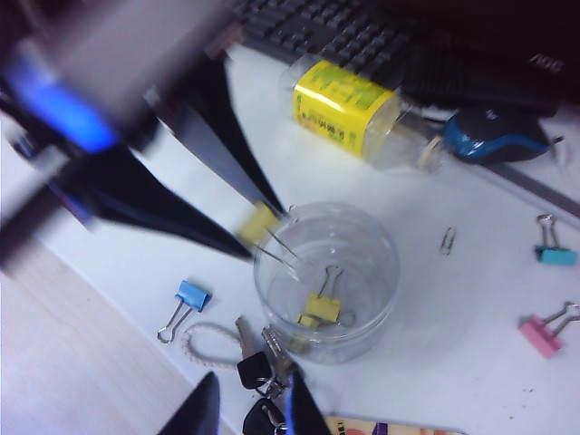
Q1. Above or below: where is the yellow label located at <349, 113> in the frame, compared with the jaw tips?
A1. The yellow label located at <349, 113> appears above the jaw tips in the frame.

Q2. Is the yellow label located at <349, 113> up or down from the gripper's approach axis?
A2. Move down.

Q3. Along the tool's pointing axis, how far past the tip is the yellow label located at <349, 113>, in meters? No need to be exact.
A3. That'd be 0.30 m.

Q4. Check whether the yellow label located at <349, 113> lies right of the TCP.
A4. yes

